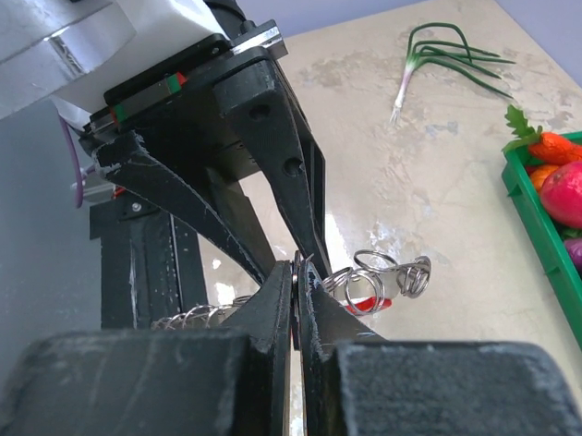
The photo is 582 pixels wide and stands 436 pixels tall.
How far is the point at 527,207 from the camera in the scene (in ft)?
1.61

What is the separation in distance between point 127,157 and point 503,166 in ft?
1.93

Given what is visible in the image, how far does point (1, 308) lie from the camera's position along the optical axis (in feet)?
1.76

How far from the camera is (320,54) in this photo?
0.74m

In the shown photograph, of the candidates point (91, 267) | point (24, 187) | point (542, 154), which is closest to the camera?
point (542, 154)

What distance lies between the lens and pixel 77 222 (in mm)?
597

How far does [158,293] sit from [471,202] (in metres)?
0.48

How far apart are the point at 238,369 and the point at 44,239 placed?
67.6 centimetres

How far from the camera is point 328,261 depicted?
0.20 metres

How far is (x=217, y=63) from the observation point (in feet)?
0.43

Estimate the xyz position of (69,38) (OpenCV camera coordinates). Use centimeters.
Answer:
(-4.6, -3.7, 7.6)

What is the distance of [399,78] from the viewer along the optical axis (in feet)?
2.24

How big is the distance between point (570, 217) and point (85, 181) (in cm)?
72.2

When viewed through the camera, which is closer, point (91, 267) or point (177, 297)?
point (177, 297)

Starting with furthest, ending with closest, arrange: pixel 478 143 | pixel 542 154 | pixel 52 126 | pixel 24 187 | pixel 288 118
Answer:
1. pixel 52 126
2. pixel 24 187
3. pixel 478 143
4. pixel 542 154
5. pixel 288 118

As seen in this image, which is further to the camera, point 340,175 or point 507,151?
point 340,175

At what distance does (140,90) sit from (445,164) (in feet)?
1.77

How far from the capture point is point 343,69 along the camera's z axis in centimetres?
71.1

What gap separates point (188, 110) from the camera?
0.444 ft

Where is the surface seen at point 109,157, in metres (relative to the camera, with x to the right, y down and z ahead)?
(-0.065, -0.022, 0.130)

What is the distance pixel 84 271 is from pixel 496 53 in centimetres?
82.2

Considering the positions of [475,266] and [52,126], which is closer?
[475,266]

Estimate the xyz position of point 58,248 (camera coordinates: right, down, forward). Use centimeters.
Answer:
(-36.7, 4.8, 57.6)
